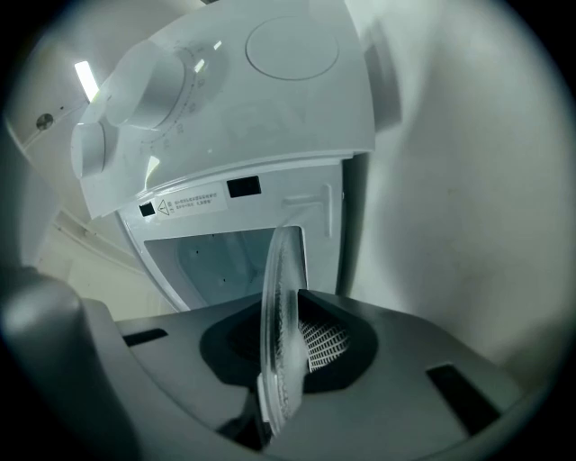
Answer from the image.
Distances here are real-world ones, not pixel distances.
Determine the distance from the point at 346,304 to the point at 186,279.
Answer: Just about 21.2 centimeters.
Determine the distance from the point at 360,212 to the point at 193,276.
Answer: Just about 25.4 centimeters.
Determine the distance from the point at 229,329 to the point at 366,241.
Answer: Just about 10.7 centimeters.
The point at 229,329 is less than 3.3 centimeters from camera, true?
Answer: No.
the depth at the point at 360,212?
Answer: The depth is 10.1 centimeters.
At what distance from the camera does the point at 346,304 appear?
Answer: Roughly 7.7 centimeters from the viewpoint.
